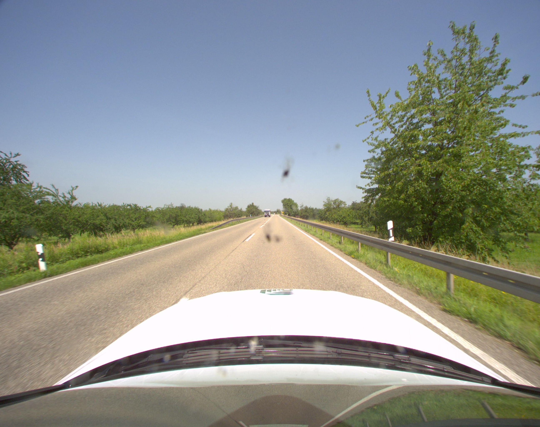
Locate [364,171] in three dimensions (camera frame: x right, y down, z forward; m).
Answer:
(5.15, -2.30, 11.53)

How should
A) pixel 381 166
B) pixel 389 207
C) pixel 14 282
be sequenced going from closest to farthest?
1. pixel 14 282
2. pixel 389 207
3. pixel 381 166

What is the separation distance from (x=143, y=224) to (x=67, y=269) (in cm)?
2827

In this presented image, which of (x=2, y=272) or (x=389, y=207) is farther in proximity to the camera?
(x=389, y=207)

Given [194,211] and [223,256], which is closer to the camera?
[223,256]

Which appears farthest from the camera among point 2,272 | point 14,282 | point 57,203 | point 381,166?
point 57,203

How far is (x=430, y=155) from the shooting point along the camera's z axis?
27.5 feet

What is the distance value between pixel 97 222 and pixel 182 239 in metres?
16.8

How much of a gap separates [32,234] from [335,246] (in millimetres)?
25101

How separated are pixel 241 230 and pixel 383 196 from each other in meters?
12.3

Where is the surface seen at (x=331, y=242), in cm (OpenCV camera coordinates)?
(283, 146, 989)

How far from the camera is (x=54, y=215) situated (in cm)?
1890

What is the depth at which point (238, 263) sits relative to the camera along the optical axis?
618 cm

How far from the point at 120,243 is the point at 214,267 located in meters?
8.20

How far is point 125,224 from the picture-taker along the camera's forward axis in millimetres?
27767

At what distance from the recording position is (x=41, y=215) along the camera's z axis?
58.6 feet

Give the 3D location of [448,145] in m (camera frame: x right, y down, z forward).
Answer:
(6.29, -2.36, 7.26)

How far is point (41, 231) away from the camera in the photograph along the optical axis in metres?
17.7

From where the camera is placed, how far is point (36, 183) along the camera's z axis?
18.0 meters

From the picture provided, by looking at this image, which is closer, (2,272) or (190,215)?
(2,272)

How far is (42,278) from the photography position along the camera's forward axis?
5095 mm

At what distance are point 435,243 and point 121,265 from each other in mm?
13757

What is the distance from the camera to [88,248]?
28.9 feet
